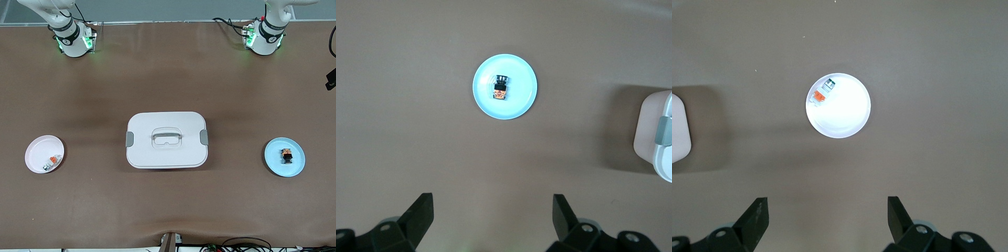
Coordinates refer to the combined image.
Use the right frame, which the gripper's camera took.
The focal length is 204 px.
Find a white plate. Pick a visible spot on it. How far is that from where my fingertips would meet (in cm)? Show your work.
Where the fingertips would meet: pixel (827, 200), depth ~ 16.4 cm
White plate: pixel (845, 117), depth ~ 59.9 cm
Ahead = object depth - fingertip depth = 59.9 - 16.4 = 43.5 cm
Right of the fingertips ~ 2.3 cm
Down from the fingertips ~ -8.6 cm
Distance = sqrt(ahead**2 + right**2 + down**2) = sqrt(43.5**2 + 2.3**2 + (-8.6)**2) = 44.4 cm
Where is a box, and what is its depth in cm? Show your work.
Pixel: (680, 128)
Edges: (682, 100), (682, 158)
Apparent size = 158 - 100 = 58 px
Actual size ~ 16.5 cm
Distance = focal length * actual size / apparent size = 204 * 16.5 / 58 = 58.0 cm
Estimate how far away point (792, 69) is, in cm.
58.1
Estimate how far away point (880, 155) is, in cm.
61.7
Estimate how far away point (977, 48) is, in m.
0.576
